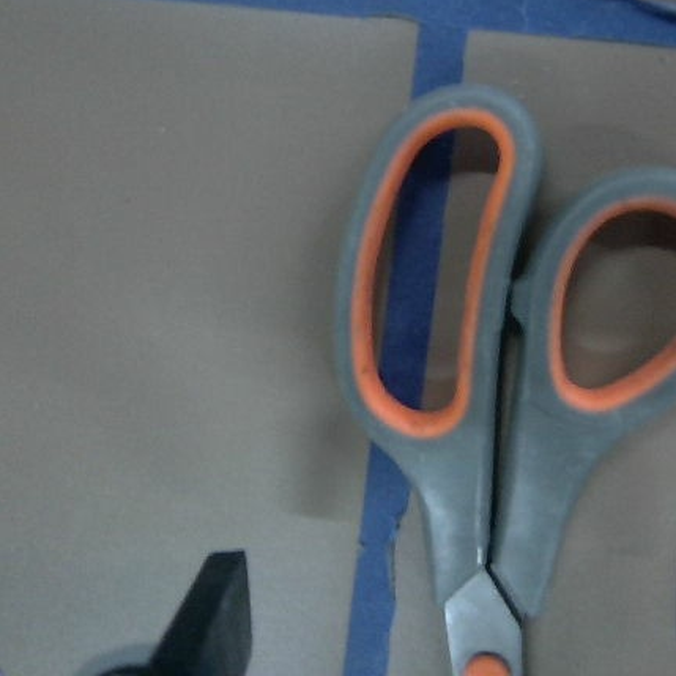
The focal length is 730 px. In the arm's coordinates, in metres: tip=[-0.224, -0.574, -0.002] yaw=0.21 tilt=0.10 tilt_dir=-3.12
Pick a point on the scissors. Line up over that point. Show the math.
Scissors: pixel (494, 541)
Where the gripper would land: (459, 563)
Gap right in the image ≈ 0.008 m
Gap up in the image ≈ 0.009 m
Image right, in the arm's axes = (cos(yaw), sin(yaw)) = (cos(0.21), sin(0.21)) = (0.978, 0.208)
Image up, in the arm's axes = (-sin(yaw), cos(yaw)) = (-0.208, 0.978)
Move = gap right × image right + gap up × image up = 0.008 × (0.978, 0.208) + 0.009 × (-0.208, 0.978) = (0.006, 0.010) m
Goal = tip + move = (-0.224, -0.574) + (0.006, 0.010) = (-0.218, -0.564) m
Length of the move = √(0.006² + 0.010²) = 0.012 m
Lined up before the move (within 0.02 m)? 0.012 < 0.02, so yes
